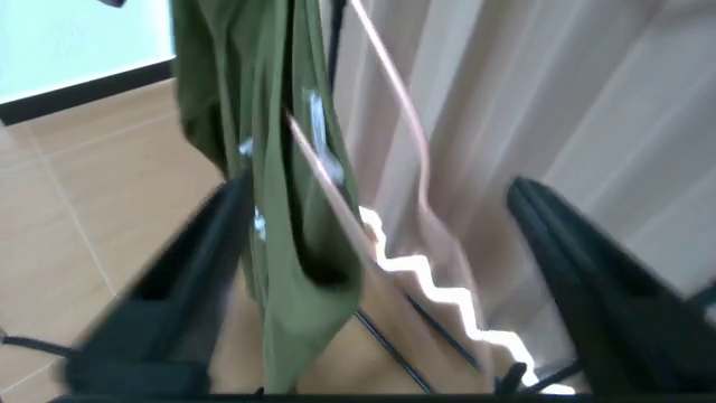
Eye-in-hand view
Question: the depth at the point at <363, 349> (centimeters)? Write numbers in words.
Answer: one hundred one centimetres

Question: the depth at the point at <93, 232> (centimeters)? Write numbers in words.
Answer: one hundred fifteen centimetres

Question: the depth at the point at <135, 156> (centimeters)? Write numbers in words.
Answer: one hundred thirty-eight centimetres

